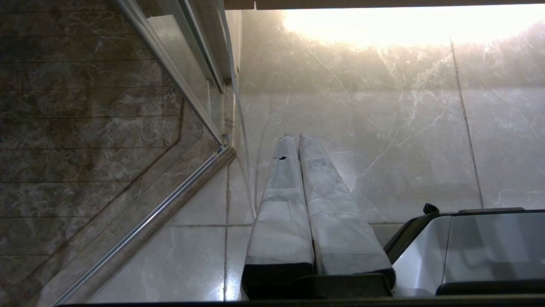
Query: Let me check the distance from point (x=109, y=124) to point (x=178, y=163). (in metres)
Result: 0.211m.
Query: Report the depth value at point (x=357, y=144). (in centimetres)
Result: 66.0cm.
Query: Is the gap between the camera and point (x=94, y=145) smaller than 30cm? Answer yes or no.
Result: No.
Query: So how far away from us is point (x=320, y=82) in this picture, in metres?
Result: 0.704m.
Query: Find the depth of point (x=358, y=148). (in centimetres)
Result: 65.8cm.
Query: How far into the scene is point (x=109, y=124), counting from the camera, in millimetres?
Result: 665mm.
